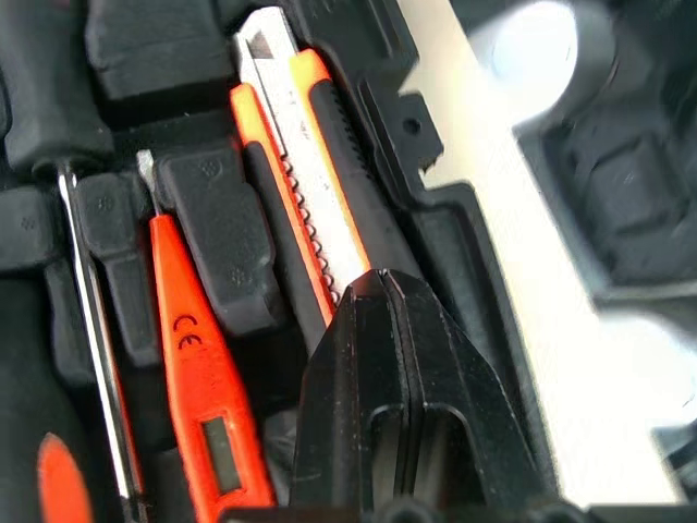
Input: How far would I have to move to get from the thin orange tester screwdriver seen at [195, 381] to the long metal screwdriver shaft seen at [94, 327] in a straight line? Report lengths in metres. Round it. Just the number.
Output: 0.03
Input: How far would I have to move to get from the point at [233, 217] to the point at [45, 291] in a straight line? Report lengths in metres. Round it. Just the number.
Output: 0.05
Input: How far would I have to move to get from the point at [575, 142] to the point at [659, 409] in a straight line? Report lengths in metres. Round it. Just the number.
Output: 0.18
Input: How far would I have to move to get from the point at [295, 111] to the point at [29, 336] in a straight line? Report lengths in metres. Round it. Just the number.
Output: 0.08
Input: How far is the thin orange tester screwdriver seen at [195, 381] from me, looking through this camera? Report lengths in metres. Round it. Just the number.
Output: 0.10
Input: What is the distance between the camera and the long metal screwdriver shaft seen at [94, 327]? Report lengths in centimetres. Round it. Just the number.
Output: 10
